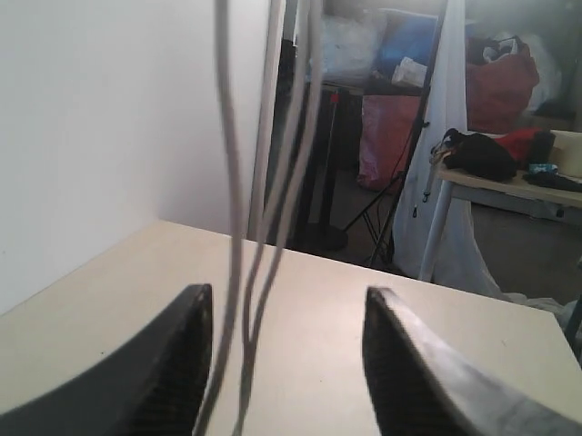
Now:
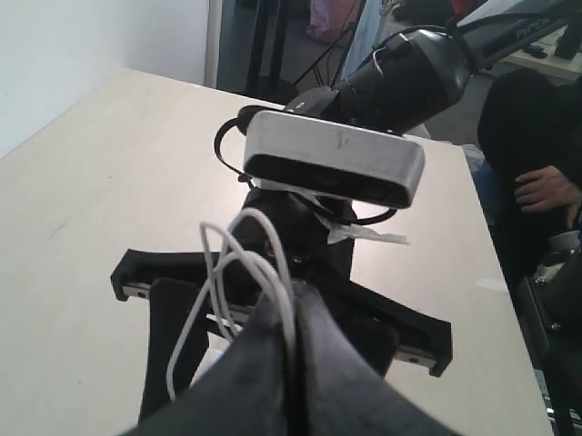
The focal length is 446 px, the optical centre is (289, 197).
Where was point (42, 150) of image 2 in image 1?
[32, 316]
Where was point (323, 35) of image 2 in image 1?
[372, 184]
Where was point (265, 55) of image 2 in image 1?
[315, 203]
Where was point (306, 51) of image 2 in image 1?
[356, 198]
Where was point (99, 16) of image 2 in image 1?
[131, 168]
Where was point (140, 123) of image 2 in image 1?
[157, 280]
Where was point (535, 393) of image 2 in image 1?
out of view
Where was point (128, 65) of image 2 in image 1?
[161, 216]
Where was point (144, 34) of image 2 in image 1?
[181, 185]
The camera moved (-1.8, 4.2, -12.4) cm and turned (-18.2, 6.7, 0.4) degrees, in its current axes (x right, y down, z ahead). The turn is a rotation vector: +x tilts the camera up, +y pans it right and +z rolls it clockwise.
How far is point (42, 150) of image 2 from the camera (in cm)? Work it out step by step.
In image 1: (32, 316)
Lens distortion: small
Without the rotation = (32, 316) rotated by (18.2, -6.7, -0.4) degrees = (-32, 177)
Parallax in x = -32 − 42 = -74 px
Pixels from centre = -32 − 289 = -321 px
Depth = (focal length × move right − pixels from centre × move ahead) ÷ parallax = (446 × (-1.8) − (-321) × (-12.4)) ÷ (-74) = (-802.8 − 3980.4) ÷ (-74) = -4783.2 ÷ (-74) = 64.6 cm
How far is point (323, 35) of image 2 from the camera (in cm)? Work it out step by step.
In image 1: (372, 184)
Lens distortion: small
Without the rotation = (372, 184) rotated by (18.2, -6.7, -0.4) degrees = (321, 37)
Parallax in x = 321 − 323 = -2 px, too small to triangulate
Depth by eye ≈ 350.8 cm
